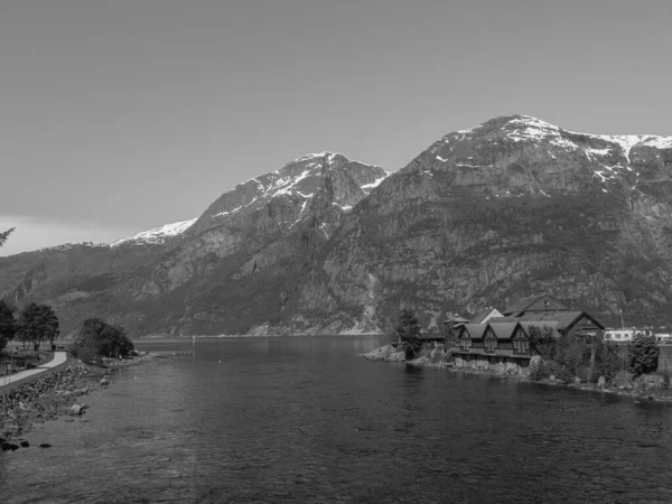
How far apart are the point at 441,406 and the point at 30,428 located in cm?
5227

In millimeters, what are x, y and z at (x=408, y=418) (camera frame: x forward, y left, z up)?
(70500, -9078, -20901)

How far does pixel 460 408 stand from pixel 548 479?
32353mm

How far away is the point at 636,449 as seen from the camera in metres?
52.3

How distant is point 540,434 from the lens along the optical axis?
60.1 metres

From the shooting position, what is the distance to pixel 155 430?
65875 mm

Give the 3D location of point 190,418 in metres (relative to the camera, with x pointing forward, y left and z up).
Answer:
(74.31, 19.21, -22.03)

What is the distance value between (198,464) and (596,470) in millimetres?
34239

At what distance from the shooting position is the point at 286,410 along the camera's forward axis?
258 feet

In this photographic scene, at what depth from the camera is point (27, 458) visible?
171 ft

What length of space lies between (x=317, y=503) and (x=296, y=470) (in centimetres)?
859

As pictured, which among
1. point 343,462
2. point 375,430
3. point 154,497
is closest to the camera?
point 154,497

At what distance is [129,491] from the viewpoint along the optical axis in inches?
1700

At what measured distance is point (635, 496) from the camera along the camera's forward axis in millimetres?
40188

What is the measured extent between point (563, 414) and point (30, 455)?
5983 cm

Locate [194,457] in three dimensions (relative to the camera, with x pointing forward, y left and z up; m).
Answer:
(53.22, 13.44, -19.50)

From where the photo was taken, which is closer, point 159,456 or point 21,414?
point 159,456

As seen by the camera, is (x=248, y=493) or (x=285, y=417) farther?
(x=285, y=417)

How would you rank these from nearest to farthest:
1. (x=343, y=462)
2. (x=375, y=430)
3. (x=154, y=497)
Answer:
(x=154, y=497) < (x=343, y=462) < (x=375, y=430)

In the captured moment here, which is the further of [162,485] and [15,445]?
[15,445]

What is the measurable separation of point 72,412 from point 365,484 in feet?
162

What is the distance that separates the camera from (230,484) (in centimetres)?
4509

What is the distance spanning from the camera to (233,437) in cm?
6200
